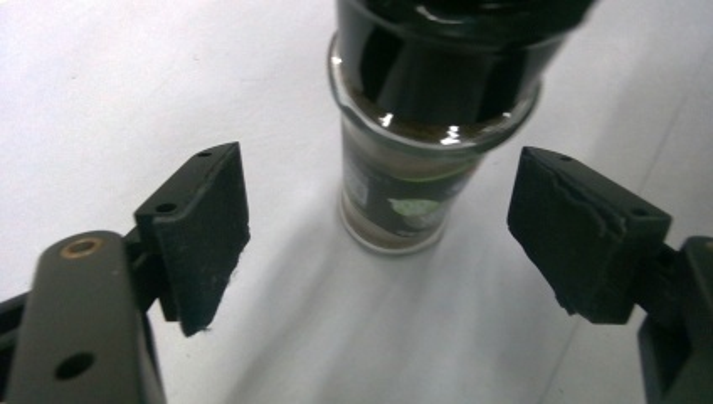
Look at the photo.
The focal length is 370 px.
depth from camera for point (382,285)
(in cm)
13.1 centimetres
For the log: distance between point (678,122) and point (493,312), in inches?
4.9 inches
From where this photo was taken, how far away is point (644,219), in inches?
2.6 inches
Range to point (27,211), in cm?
14.1 centimetres
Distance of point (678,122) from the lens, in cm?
16.1 centimetres
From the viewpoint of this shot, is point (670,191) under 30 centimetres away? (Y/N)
Y
